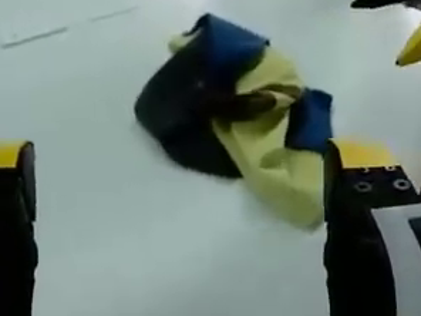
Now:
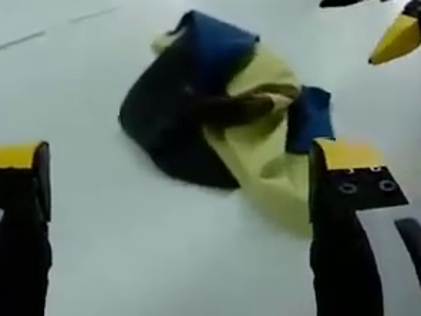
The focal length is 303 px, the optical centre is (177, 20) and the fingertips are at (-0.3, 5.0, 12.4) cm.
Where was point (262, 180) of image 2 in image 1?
[262, 169]
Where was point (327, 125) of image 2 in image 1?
[328, 126]
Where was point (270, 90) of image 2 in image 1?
[275, 89]
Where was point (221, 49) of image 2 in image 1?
[232, 50]
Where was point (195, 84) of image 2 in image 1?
[206, 81]
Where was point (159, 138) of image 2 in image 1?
[172, 130]
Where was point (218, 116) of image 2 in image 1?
[226, 111]
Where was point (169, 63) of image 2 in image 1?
[184, 61]
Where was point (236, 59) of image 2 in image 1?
[246, 60]
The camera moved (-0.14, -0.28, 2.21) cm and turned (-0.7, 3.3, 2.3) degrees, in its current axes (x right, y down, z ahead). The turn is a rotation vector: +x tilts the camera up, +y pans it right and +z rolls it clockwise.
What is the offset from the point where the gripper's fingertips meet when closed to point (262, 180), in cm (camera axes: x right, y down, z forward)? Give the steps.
Match in image 1: (262, 169)
Lens distortion: too large to triangulate
Depth ~ 18.7 cm
Right of the camera ~ 6.0 cm
Down from the camera ~ 11.3 cm
From the fingertips = (right, down, depth) - fingertips = (6.0, 11.3, 18.7) - (-0.3, 5.0, 12.4) = (6.3, 6.3, 6.3) cm
If I closed now, would that point be between the fingertips? no
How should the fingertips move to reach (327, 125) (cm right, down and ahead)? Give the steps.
Match in image 1: (328, 126)
Lens distortion: too large to triangulate
Depth ~ 24.5 cm
Right of the camera ~ 14.0 cm
Down from the camera ~ 9.9 cm
From the fingertips = (right, down, depth) - fingertips = (14.0, 9.9, 24.5) - (-0.3, 5.0, 12.4) = (14.3, 4.9, 12.1) cm
If I closed now, would that point be between the fingertips? no
